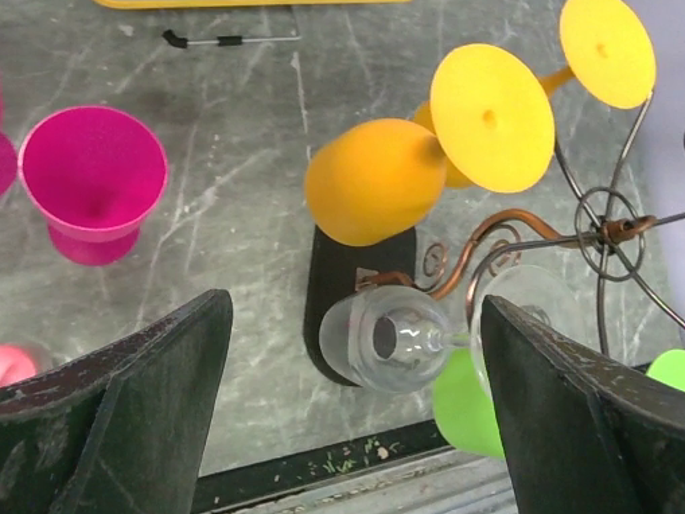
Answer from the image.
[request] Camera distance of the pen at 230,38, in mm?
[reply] 558 mm
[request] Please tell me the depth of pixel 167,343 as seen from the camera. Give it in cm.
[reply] 10.5 cm
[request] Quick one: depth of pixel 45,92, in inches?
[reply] 18.8 in
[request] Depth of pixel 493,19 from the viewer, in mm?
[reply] 748 mm
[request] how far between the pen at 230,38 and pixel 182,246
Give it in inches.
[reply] 9.2 in
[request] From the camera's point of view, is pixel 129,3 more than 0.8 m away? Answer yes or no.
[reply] no
